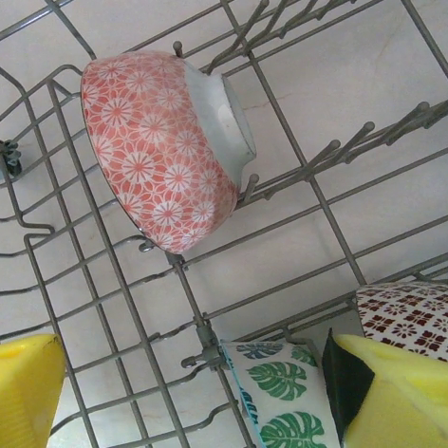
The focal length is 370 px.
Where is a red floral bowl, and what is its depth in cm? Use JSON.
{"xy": [165, 153], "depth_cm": 16.2}
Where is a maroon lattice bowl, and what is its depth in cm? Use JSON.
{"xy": [421, 325], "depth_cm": 15.6}
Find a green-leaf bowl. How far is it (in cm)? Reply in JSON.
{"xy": [275, 400], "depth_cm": 16.1}
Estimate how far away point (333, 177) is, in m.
0.28
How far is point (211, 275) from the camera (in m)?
0.28
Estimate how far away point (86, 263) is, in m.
0.29
